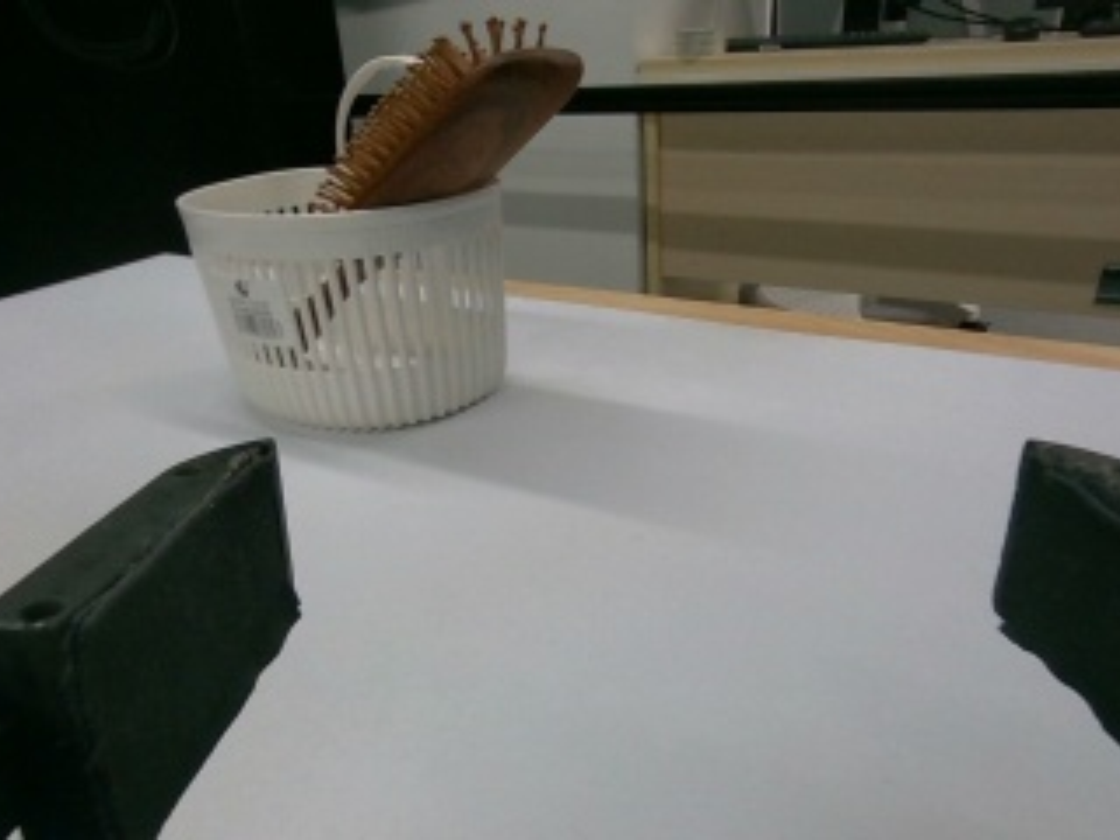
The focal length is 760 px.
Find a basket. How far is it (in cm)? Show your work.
Location: (355, 295)
Opposite edges: (212, 305), (502, 291)
Apparent span = √((502 − 212)² + (305 − 291)²) = 290 px
Physical span ≈ 13.1 cm
Depth = focal length × physical span ÷ apparent span = 760 × 13.1 ÷ 290 = 34.3 cm
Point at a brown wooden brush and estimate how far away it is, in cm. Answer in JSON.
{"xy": [474, 99], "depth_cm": 26.5}
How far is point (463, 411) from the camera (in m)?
0.37
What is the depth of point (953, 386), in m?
0.36
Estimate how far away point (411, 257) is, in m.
0.32
